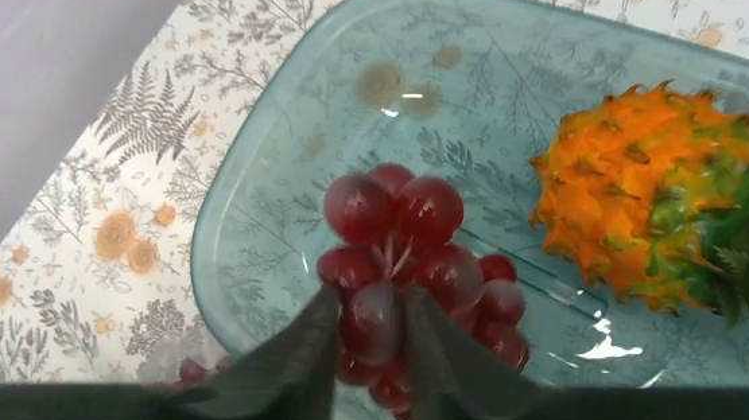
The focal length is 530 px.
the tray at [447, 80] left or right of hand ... Right
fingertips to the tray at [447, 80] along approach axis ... 25 cm
